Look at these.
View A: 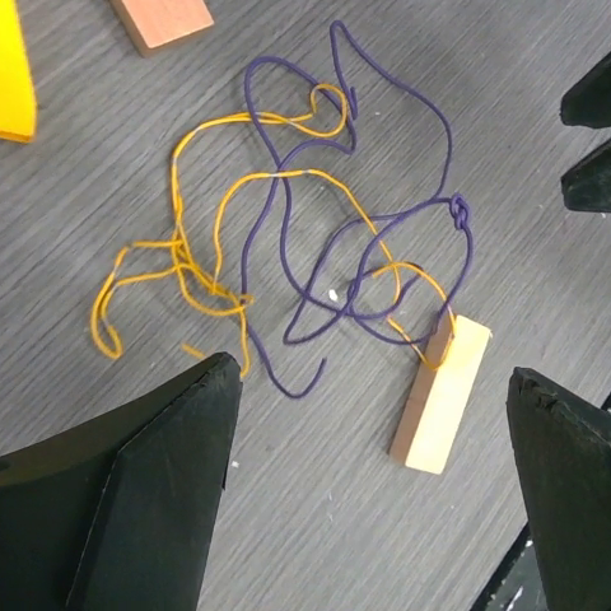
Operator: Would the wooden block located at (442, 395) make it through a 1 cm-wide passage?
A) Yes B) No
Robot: B
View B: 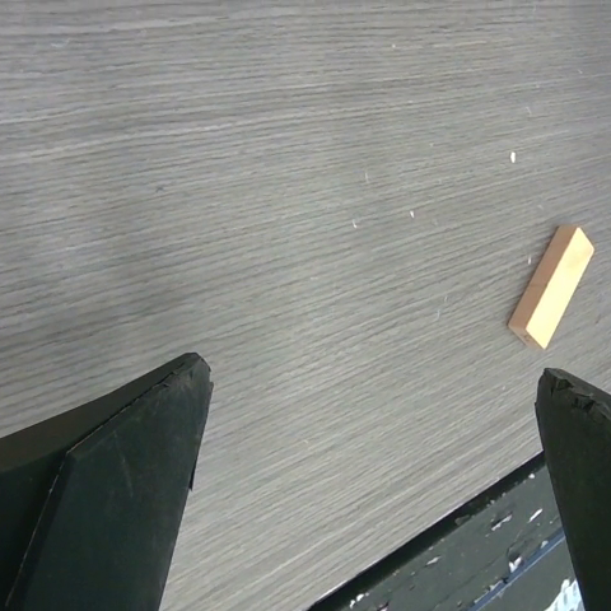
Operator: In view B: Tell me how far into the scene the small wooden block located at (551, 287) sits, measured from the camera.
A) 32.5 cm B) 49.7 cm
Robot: A
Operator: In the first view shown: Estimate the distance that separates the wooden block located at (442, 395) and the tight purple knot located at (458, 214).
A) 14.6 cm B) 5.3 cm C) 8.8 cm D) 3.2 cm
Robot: C
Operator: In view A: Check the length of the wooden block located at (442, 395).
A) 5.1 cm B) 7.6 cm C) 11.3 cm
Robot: B
